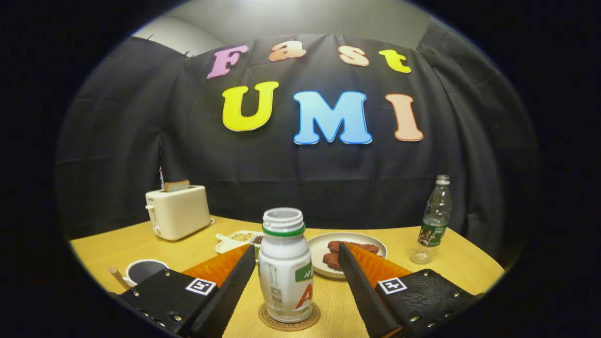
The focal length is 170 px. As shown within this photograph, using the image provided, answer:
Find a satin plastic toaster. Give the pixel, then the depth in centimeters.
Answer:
(177,211), 40.7 centimeters

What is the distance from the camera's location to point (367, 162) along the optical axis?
67.1 cm

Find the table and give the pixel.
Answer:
[443, 261]

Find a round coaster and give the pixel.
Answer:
(288, 326)

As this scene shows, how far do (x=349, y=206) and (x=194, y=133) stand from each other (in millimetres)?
951

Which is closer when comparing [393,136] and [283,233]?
[283,233]

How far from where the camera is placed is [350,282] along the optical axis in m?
0.092

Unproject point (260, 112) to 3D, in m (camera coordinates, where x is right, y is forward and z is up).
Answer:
(-0.196, 0.768, 0.323)

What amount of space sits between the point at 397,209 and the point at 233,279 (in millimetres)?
745

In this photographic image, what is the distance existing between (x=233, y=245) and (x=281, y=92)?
776 mm

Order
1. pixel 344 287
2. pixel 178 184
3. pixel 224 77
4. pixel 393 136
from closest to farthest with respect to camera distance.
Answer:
pixel 344 287 → pixel 178 184 → pixel 393 136 → pixel 224 77

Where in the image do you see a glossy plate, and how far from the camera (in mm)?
(321,246), 364 mm

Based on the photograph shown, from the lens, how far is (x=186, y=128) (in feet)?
2.783

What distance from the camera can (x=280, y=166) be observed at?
2.407ft

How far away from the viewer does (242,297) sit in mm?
179

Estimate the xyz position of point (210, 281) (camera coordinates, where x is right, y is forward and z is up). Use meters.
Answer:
(-0.054, 0.067, -0.075)

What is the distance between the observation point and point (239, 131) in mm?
780

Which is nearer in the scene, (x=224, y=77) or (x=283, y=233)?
(x=283, y=233)

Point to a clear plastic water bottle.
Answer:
(434, 221)

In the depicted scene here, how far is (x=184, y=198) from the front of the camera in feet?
1.470

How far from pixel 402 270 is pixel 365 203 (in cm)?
63.0

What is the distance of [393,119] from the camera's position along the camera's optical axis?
659mm
